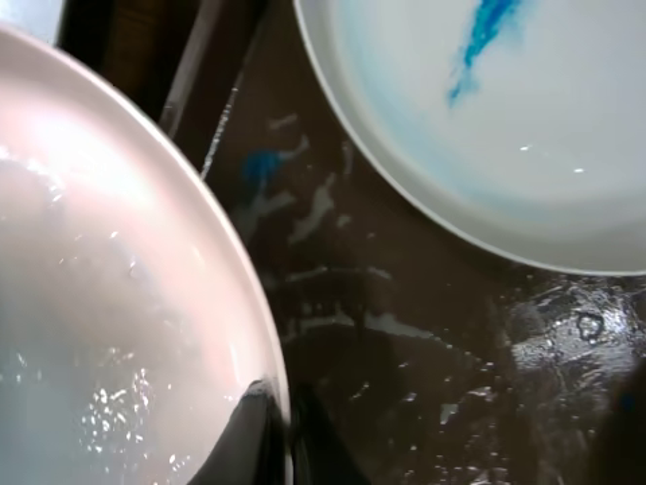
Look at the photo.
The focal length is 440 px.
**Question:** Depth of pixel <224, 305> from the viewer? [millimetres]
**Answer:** 108 mm

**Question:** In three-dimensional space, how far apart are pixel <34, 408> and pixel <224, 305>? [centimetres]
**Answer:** 7.4 cm

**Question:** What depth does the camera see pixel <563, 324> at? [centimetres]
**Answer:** 15.5 cm

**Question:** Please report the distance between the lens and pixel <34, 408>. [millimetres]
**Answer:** 125 mm

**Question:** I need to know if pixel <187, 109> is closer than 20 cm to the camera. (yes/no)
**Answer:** yes

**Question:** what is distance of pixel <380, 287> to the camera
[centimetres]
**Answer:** 14.8 cm

